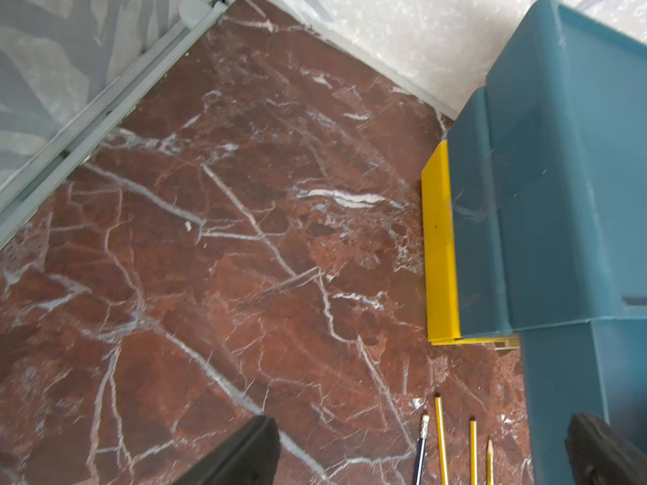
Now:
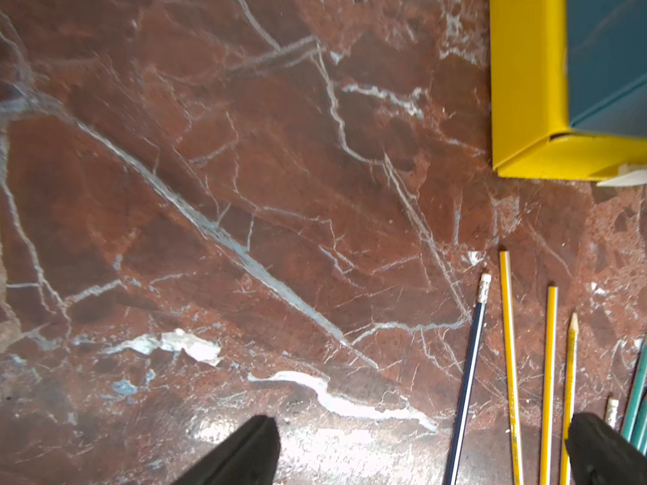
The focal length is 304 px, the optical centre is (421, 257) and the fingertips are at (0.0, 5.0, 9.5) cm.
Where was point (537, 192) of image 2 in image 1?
[459, 352]
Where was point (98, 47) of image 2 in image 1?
[187, 285]
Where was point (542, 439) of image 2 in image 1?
out of view
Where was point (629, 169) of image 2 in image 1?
[508, 344]
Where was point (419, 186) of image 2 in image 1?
[380, 355]
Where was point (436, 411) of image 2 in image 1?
out of view
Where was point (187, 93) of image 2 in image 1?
[236, 308]
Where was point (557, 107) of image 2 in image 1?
[455, 325]
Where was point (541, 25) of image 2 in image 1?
[446, 276]
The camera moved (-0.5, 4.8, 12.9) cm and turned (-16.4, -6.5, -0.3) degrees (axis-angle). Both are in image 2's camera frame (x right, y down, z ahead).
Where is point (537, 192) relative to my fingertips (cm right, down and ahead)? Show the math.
In image 1: (459, 352)
Lens distortion: small, but non-square pixels can throw off triangulation
Depth ≈ 23.7 cm
Right of the camera ≈ 9.0 cm
Down from the camera ≈ -4.8 cm
From the fingertips = (right, down, depth) - fingertips = (9.0, -4.8, 23.7) - (0.0, 5.0, 9.5) = (9.0, -9.8, 14.2) cm
If I closed now, would that point be between the fingertips? no
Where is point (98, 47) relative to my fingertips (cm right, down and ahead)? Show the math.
In image 1: (187, 285)
Lens distortion: small, but non-square pixels can throw off triangulation
Depth ≈ 16.6 cm
Right of the camera ≈ -17.7 cm
Down from the camera ≈ -10.8 cm
From the fingertips = (right, down, depth) - fingertips = (-17.7, -10.8, 16.6) - (0.0, 5.0, 9.5) = (-17.7, -15.8, 7.1) cm
If I closed now, would that point be between the fingertips? no
